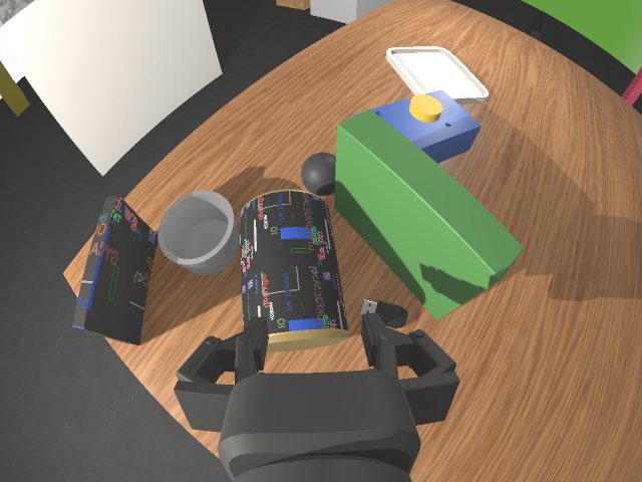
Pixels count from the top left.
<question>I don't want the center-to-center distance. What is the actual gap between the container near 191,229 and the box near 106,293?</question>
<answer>1.0 in</answer>
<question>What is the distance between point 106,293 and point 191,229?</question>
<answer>4.3 in</answer>
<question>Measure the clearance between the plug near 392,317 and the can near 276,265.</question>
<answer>0.9 in</answer>
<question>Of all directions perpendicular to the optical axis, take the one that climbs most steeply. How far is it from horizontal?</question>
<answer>26°</answer>
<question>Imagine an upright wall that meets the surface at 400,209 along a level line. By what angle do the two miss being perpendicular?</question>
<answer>90°</answer>
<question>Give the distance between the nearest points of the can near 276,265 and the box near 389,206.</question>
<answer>0.8 in</answer>
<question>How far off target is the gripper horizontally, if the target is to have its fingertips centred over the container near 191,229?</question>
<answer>5.6 in</answer>
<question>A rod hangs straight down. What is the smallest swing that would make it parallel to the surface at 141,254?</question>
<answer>0°</answer>
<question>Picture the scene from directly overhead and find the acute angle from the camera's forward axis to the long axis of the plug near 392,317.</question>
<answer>70°</answer>
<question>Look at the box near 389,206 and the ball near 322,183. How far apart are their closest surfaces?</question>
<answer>0.2 in</answer>
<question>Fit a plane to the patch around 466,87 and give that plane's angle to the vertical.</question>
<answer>90°</answer>
